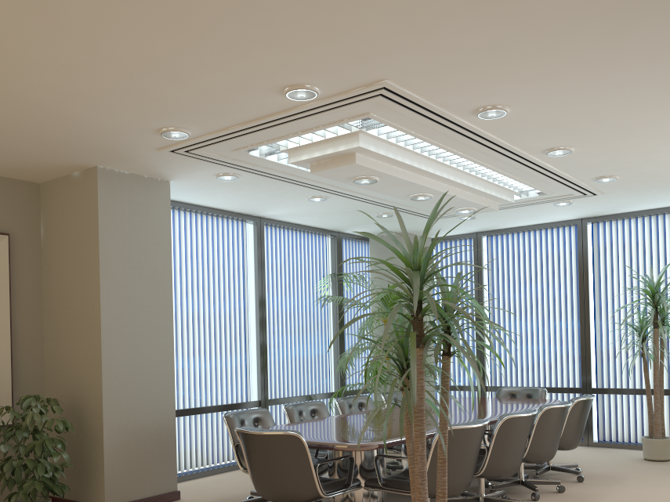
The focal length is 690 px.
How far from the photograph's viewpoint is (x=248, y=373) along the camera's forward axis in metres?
8.32

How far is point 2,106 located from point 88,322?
82.2 inches

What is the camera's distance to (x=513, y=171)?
672 cm

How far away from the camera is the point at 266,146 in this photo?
233 inches

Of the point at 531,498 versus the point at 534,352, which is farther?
the point at 534,352

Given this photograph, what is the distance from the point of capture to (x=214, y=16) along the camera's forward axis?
11.5 feet

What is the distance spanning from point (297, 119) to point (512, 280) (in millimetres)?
5833

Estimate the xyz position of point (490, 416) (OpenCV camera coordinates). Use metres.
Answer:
(1.42, 1.50, 6.18)

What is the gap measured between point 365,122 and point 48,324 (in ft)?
11.6

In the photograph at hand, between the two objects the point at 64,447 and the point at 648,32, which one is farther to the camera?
the point at 64,447

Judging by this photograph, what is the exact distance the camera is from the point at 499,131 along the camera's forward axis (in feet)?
18.0

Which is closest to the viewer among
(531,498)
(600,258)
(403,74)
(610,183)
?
(403,74)

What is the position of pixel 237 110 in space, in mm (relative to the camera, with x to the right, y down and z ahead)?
(-658, -943, 4830)

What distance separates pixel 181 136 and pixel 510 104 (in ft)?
7.78

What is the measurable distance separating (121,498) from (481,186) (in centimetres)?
453

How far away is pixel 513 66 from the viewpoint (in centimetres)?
425

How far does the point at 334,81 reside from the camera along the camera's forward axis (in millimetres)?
4387

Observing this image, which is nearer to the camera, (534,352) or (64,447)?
(64,447)

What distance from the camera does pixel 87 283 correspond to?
19.9 feet

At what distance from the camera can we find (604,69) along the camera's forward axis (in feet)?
14.2

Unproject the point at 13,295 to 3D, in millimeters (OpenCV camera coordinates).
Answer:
(-2939, 408, 6288)

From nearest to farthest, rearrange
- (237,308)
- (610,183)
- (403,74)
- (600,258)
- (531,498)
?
(403,74), (531,498), (610,183), (237,308), (600,258)

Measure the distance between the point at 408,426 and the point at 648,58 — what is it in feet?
8.82
